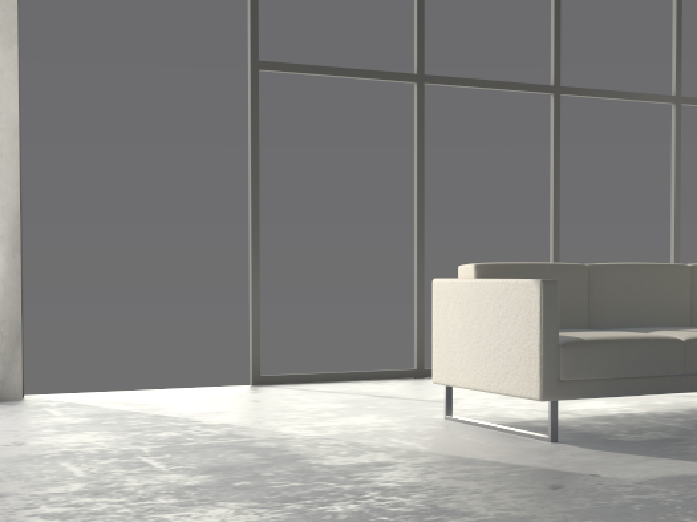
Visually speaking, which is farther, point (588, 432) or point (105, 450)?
point (588, 432)

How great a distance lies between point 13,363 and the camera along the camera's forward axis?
5.72 metres

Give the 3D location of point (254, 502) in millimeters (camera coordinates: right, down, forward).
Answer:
(-252, 647, 3127)

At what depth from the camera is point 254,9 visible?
6453 millimetres

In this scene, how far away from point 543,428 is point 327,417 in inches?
36.9

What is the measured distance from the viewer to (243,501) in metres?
3.15

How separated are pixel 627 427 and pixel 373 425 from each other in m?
1.01

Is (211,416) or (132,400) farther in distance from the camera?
(132,400)

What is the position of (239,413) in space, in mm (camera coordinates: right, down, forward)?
(-476, 670, 5138)

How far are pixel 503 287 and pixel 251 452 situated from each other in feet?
3.75

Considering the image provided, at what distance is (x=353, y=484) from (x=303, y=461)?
1.46 ft

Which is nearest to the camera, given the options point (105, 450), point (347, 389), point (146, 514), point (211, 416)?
point (146, 514)

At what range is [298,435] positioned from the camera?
4.45m

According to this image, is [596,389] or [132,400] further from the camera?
[132,400]

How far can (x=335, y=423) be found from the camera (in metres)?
4.80

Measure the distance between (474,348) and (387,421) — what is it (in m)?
0.52

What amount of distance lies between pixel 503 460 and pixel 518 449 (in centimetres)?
24

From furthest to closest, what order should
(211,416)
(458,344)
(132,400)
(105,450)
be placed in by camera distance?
(132,400)
(211,416)
(458,344)
(105,450)

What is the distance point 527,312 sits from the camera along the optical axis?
4.27m

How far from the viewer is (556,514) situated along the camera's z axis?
295cm

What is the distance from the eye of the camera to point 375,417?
16.3 ft

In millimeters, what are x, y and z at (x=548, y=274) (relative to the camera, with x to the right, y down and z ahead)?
(840, 57, 4916)

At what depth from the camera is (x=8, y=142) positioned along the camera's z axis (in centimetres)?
573
